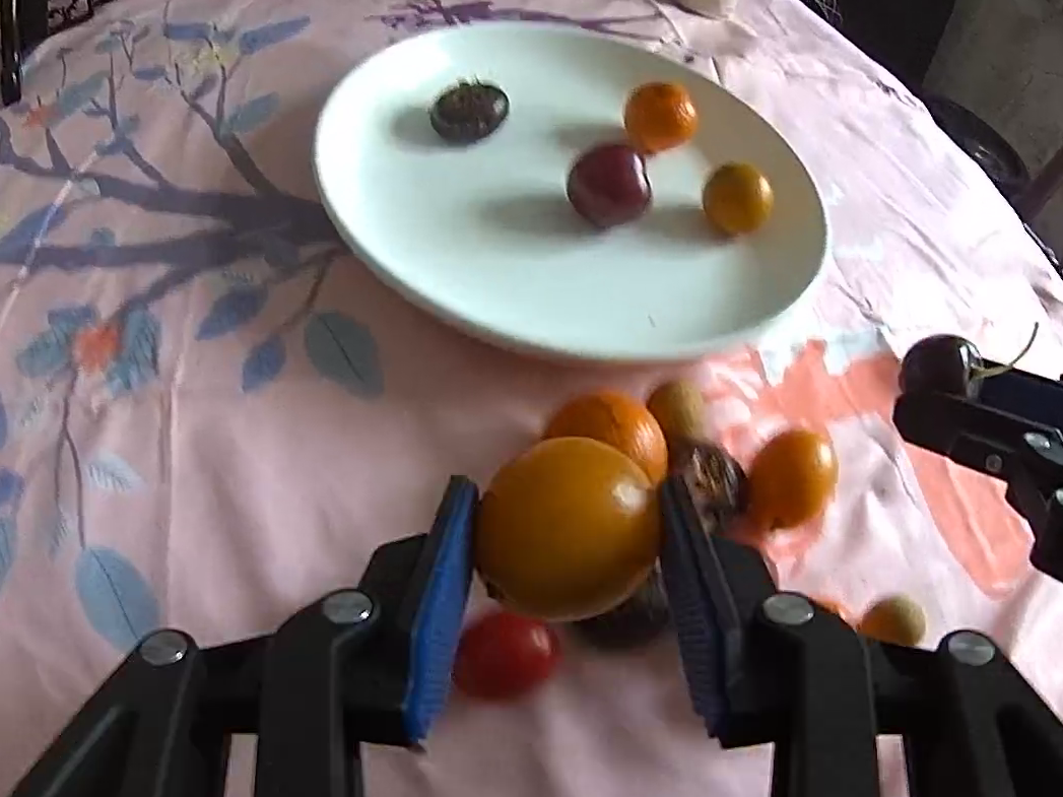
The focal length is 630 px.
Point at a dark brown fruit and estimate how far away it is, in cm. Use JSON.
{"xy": [471, 111], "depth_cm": 30.0}
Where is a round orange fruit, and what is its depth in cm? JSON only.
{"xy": [567, 528], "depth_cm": 10.5}
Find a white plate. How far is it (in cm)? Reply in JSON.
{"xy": [476, 229], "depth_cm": 27.9}
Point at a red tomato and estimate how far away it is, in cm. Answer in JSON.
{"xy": [505, 656], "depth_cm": 15.8}
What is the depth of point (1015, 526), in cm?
24.1
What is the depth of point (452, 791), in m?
0.146
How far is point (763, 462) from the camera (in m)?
0.214
